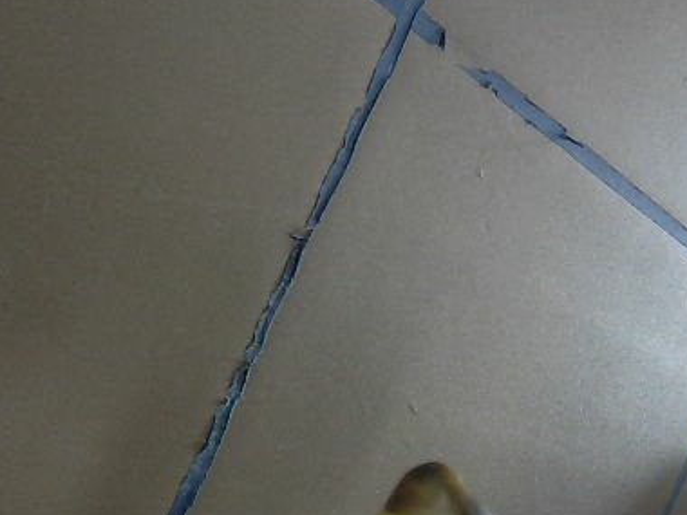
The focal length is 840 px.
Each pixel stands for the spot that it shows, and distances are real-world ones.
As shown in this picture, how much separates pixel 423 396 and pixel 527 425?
0.090m

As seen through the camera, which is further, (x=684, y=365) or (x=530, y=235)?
(x=684, y=365)

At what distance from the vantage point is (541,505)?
0.521m

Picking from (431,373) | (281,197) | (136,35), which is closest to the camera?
(136,35)

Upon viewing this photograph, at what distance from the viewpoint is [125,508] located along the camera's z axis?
35.0cm

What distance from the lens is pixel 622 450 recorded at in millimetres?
559

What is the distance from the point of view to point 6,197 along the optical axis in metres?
0.296

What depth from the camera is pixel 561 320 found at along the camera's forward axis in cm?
49.1

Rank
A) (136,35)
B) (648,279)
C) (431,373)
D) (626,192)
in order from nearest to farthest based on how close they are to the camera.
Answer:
(136,35), (431,373), (626,192), (648,279)

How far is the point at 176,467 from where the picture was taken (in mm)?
361

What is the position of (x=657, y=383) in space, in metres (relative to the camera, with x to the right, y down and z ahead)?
(0.210, 0.085, 0.564)

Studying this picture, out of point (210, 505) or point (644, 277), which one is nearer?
point (210, 505)

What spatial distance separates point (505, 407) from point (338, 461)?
4.56 inches

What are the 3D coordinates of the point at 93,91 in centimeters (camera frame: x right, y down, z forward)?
(-9.0, -6.0, 30.6)

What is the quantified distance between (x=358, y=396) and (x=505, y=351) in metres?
0.101

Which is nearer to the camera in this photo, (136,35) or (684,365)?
(136,35)

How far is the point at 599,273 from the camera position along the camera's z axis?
50.2cm

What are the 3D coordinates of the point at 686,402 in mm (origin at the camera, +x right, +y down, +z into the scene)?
(241, 102, 590)

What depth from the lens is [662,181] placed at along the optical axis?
0.517m

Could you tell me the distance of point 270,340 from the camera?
375 mm

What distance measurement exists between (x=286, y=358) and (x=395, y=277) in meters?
0.068

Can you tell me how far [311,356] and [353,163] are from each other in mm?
91
